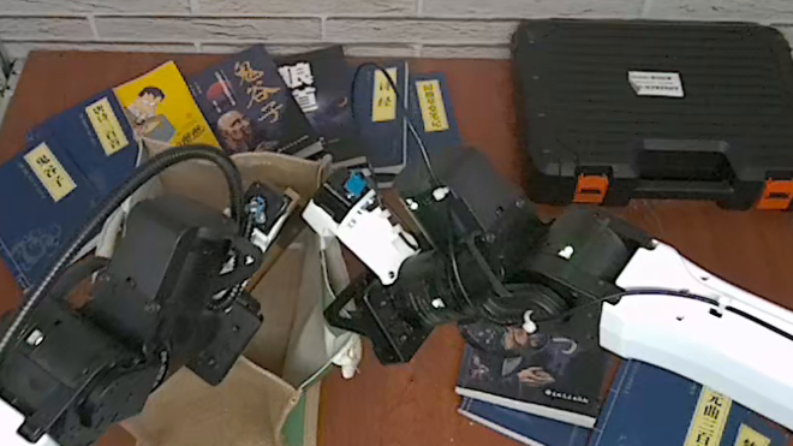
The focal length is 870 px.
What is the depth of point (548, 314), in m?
0.54
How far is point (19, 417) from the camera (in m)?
0.46
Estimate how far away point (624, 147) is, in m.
1.05
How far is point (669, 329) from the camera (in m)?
0.51
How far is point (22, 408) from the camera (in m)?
0.46
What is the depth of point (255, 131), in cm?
112.7
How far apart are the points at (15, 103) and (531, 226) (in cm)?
85.8
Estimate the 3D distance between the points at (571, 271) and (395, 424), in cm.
43.7
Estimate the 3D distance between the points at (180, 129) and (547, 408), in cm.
56.3
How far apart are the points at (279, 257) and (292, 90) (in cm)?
36.3
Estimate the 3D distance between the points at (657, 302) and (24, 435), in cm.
36.3
